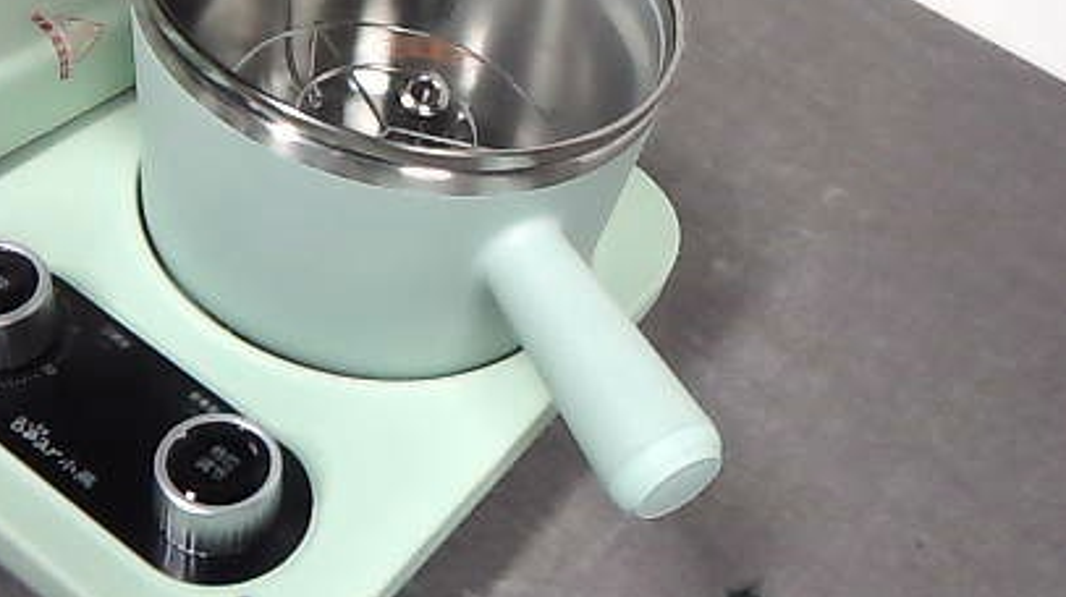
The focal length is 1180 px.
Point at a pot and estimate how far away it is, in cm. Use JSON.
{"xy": [375, 250], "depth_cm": 31.7}
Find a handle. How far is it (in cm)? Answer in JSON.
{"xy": [648, 441], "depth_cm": 28.5}
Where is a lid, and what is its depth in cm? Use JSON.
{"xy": [341, 40], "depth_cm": 38.8}
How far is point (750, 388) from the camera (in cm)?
47.2
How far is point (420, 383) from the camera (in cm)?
36.5
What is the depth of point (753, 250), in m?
0.525
